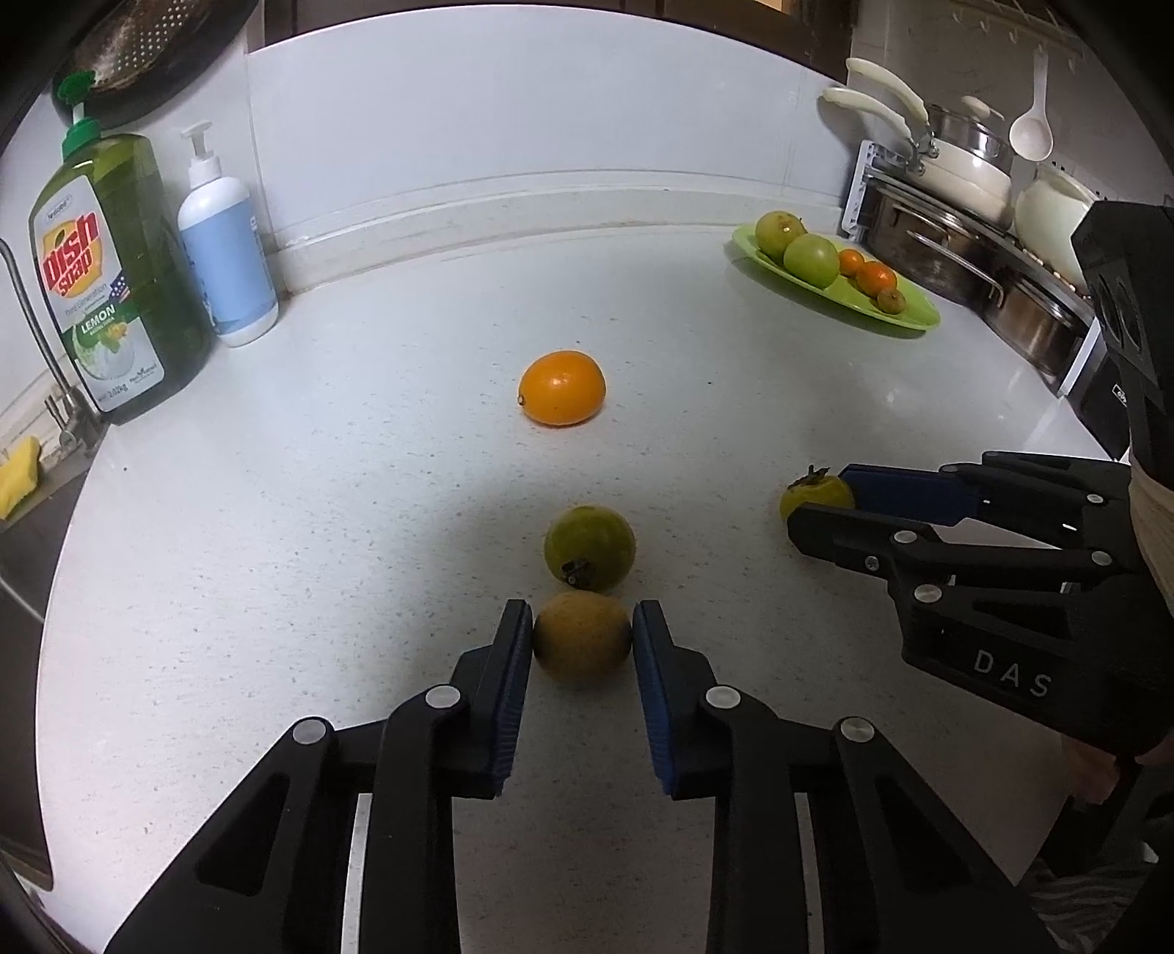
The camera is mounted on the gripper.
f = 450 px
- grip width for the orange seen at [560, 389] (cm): 3.7
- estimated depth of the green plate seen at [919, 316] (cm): 31.0
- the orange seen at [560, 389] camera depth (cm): 18.2
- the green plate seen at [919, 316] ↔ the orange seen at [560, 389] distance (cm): 37.1
